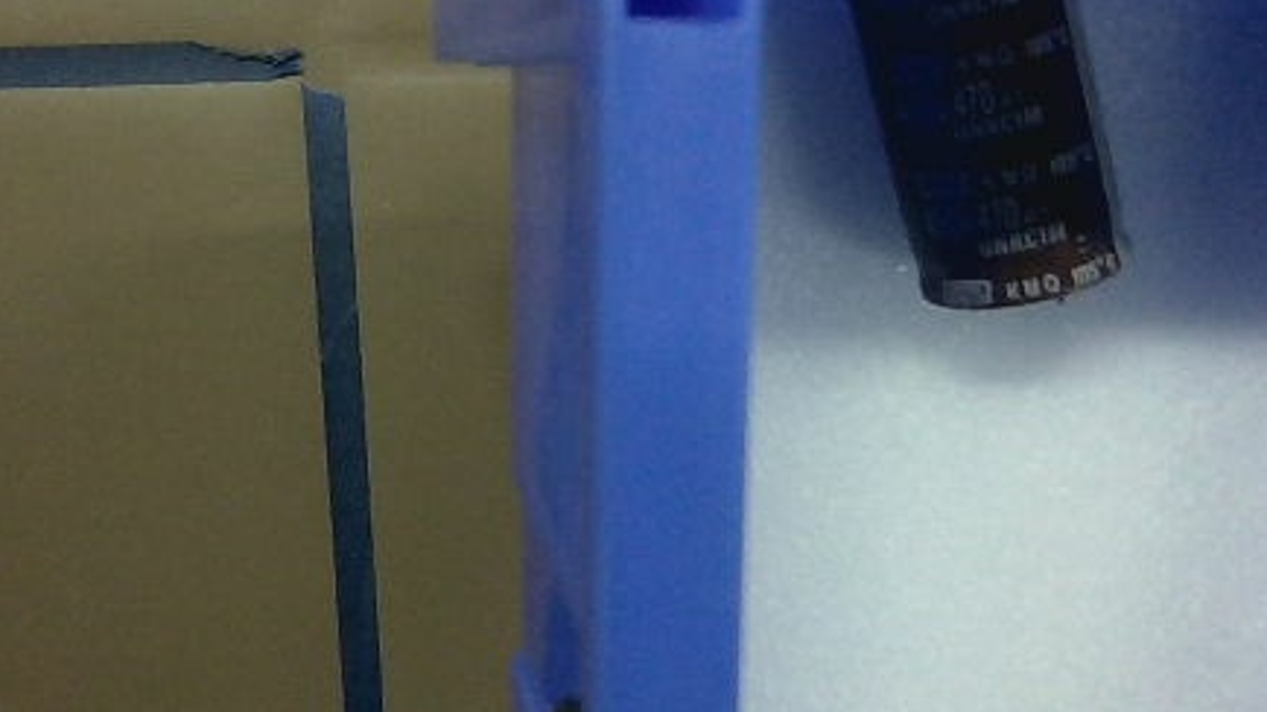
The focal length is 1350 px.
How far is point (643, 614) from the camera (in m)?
0.110
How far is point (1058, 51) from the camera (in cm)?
21.6
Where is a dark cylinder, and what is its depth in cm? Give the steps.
Pixel: (988, 112)
Edge pixels: (884, 141), (1089, 93)
Size in the image = √((1089 - 884)² + (141 - 93)²) = 211 px
Real size ≈ 3.3 cm
Distance = focal length · real size / size in the image = 1350 · 3.3 / 211 = 21.1 cm
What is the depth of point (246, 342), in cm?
33.6
